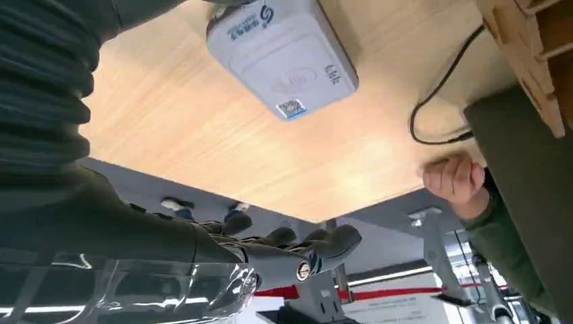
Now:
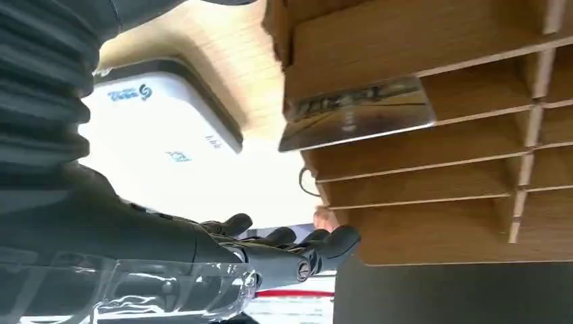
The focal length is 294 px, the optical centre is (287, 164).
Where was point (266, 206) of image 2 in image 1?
[369, 174]
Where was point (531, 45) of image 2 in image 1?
out of view
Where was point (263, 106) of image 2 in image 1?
[377, 23]
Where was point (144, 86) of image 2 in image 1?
[265, 7]
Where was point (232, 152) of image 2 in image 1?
[350, 88]
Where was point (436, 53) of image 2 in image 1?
out of view
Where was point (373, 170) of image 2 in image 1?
out of view
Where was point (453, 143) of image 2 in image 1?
out of view
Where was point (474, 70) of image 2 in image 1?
out of view
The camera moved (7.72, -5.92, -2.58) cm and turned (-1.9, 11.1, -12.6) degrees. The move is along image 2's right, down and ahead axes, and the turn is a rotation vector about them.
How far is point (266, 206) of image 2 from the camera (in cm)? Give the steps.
Same point in image 1: (369, 174)
Lens distortion: small
With the camera's turn undone = (369, 174) rotated by (1.9, -11.1, 12.6) degrees = (308, 175)
Shift in x = 308 − 266 = 42 px
Pixels from centre = 308 − 287 = 21 px
Depth = (focal length × move right − pixels from centre × move ahead) ÷ shift = (294 × 7.72 − 21 × (-2.58)) ÷ 42 = (2269.68 − (-54.18)) ÷ 42 = 2323.86 ÷ 42 = 55.3 cm
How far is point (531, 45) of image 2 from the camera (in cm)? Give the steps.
Same point in image 1: out of view, so can't triangulate
Depth by eye ≈ 10.4 cm
